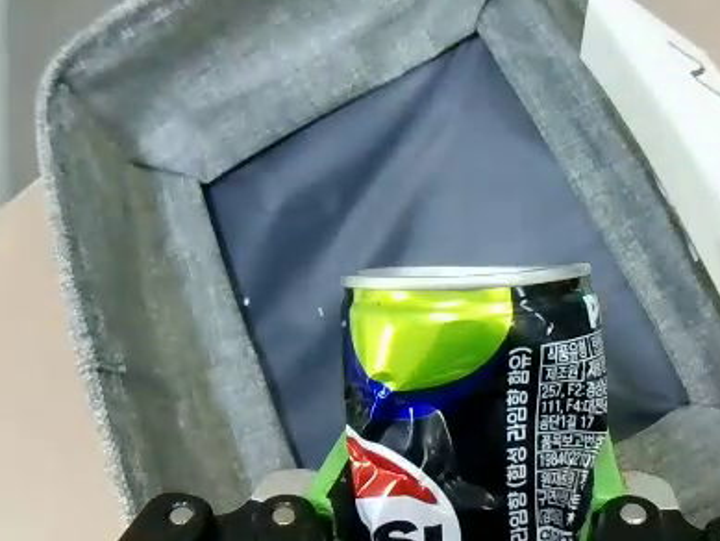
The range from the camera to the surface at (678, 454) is 9 in.
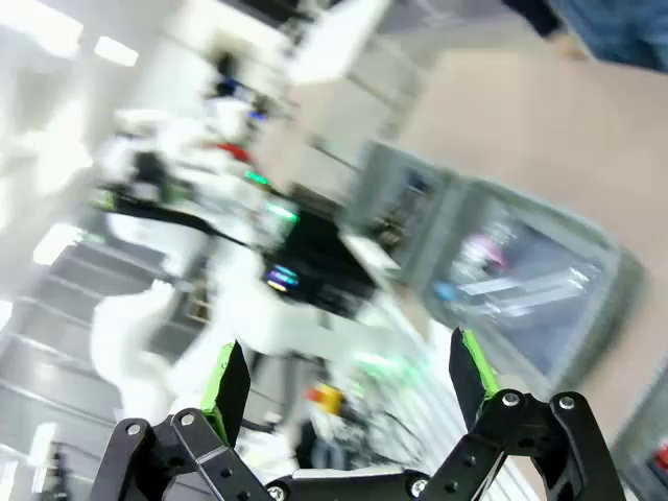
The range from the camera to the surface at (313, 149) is 75 in.
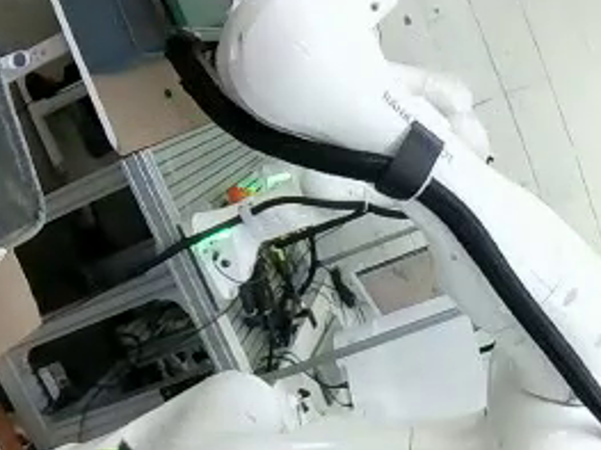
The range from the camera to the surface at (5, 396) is 80 in.
